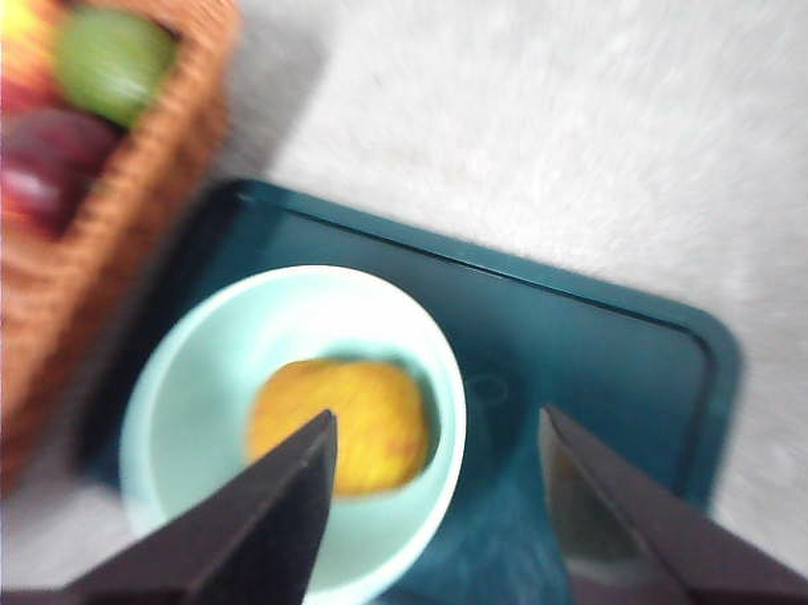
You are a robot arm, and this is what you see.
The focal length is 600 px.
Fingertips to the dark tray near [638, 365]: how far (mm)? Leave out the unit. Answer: 157
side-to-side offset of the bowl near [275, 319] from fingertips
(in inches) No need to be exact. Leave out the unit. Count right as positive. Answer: -3
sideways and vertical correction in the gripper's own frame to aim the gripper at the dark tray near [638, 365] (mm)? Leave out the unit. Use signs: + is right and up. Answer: 86, -52
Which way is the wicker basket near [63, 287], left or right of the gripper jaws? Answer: left
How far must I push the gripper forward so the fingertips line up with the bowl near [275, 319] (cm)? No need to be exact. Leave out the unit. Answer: 12
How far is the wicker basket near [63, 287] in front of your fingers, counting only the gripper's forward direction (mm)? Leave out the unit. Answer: 119
